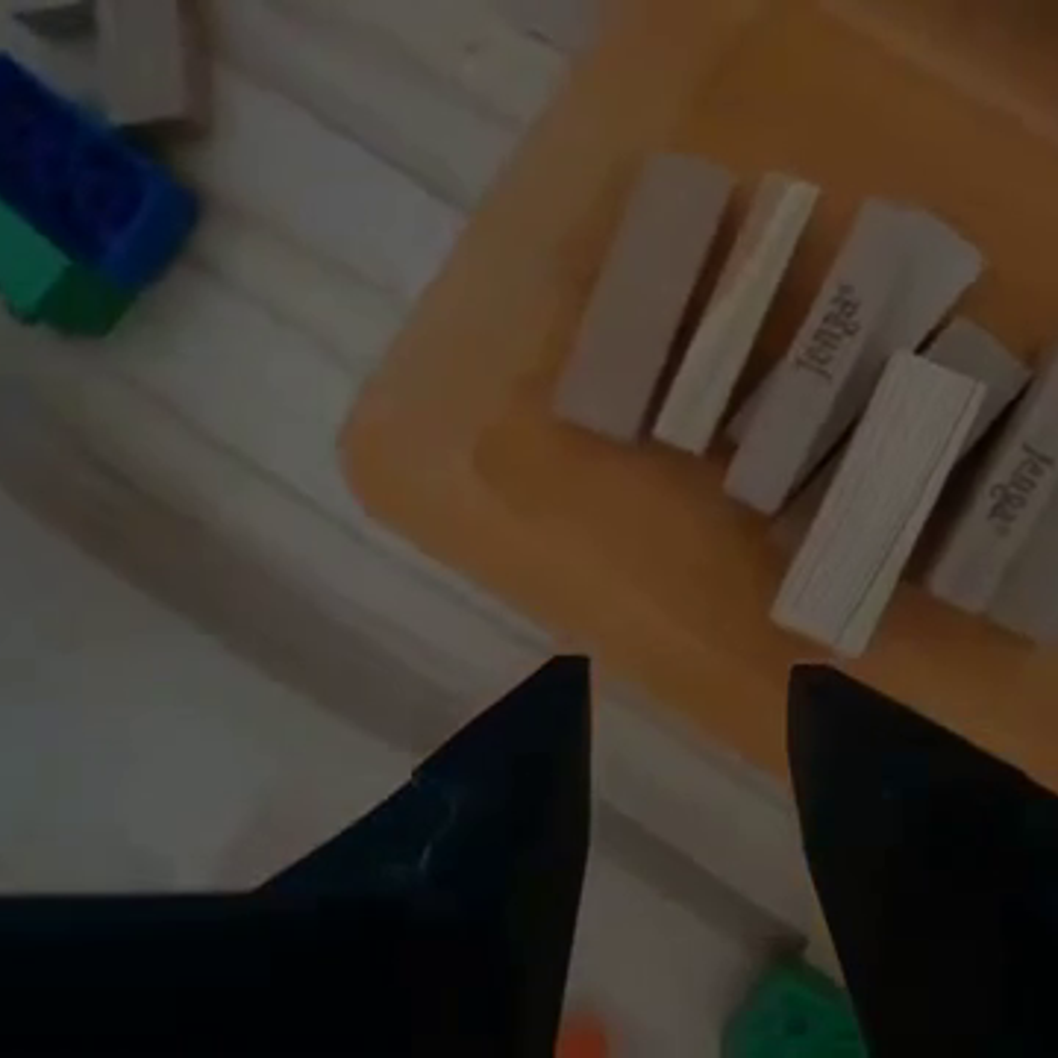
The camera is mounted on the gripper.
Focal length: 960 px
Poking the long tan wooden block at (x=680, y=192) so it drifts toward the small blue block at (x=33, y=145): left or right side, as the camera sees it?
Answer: right
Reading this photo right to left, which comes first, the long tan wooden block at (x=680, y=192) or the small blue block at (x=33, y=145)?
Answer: the long tan wooden block
